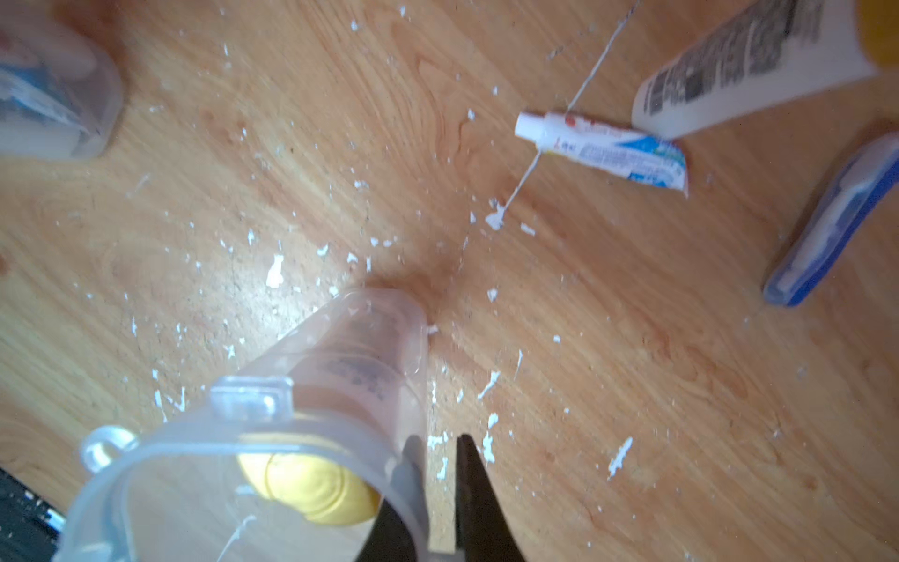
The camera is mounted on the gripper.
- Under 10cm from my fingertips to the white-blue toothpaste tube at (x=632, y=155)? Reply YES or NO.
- NO
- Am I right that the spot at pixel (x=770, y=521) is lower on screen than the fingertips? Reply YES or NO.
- YES
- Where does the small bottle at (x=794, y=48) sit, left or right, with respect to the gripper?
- right
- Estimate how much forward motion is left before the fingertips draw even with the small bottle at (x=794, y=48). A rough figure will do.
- 6cm
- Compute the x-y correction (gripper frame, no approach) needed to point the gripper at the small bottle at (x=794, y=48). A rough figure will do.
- right 11cm; up 10cm
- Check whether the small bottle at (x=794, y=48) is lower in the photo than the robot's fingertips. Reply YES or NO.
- NO
